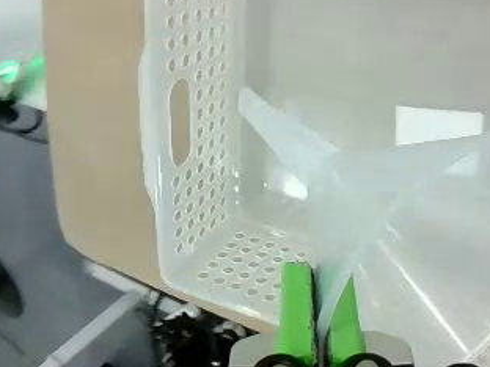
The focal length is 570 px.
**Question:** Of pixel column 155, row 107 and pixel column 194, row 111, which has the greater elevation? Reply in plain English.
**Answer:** Pixel column 155, row 107 is higher.

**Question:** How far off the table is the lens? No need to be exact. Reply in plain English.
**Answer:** The camera is at 31 centimetres.

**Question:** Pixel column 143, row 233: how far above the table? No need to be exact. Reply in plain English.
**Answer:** It's 0 centimetres up.

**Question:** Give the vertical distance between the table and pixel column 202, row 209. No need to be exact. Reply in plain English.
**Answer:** Its height is 4 centimetres.

